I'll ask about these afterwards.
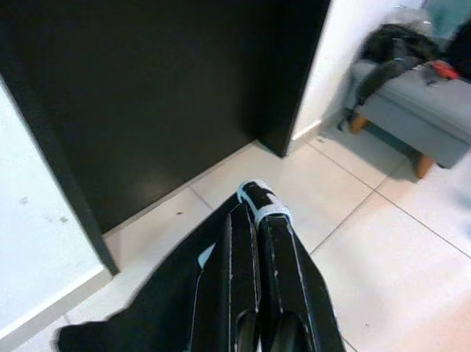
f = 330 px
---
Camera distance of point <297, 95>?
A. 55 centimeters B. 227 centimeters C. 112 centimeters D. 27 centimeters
C. 112 centimeters
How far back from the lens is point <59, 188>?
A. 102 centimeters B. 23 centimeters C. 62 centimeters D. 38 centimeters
C. 62 centimeters
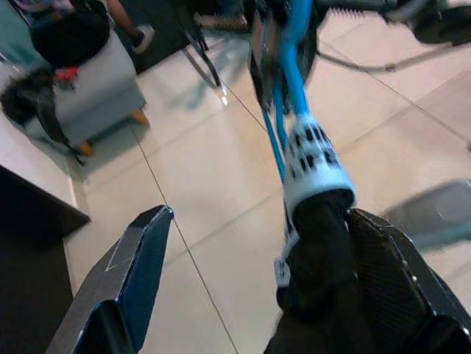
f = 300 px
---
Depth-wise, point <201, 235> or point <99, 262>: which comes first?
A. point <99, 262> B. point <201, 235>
A. point <99, 262>
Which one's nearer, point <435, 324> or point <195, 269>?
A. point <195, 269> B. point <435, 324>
B. point <435, 324>
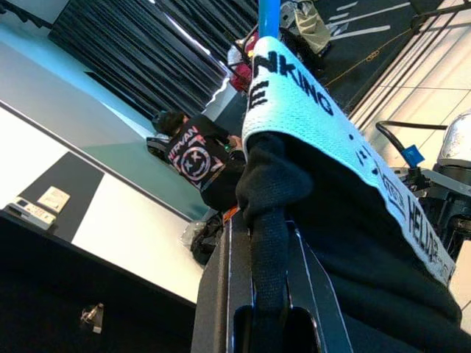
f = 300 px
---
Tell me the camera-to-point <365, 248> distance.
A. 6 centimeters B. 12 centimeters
B. 12 centimeters
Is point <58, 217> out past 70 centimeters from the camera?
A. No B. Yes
B. Yes
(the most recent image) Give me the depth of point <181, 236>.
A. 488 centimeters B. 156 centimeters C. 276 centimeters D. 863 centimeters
B. 156 centimeters
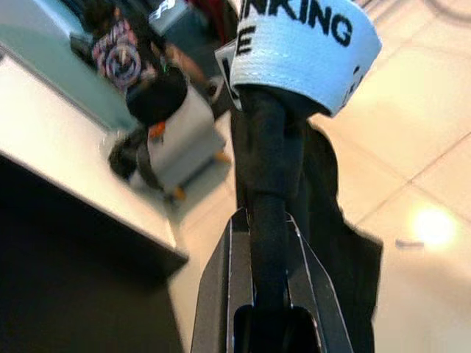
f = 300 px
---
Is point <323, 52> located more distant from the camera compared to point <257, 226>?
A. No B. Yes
B. Yes
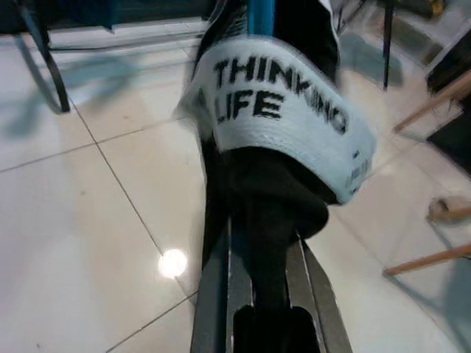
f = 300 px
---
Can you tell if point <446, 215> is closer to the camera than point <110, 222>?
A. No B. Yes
A. No
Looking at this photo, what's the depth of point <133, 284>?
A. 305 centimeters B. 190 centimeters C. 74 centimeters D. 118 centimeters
C. 74 centimeters
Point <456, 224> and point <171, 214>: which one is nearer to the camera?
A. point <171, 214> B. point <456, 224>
A. point <171, 214>
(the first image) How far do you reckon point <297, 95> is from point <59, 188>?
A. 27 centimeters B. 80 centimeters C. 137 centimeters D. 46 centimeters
B. 80 centimeters
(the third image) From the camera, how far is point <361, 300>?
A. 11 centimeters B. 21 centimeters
A. 11 centimeters
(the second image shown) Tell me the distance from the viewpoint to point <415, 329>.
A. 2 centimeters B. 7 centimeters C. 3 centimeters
B. 7 centimeters
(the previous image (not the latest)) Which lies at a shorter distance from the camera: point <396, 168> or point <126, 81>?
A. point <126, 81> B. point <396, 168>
B. point <396, 168>
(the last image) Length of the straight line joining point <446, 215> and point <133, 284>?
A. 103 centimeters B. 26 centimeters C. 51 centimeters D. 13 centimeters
A. 103 centimeters
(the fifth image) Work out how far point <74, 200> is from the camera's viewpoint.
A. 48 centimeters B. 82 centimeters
B. 82 centimeters
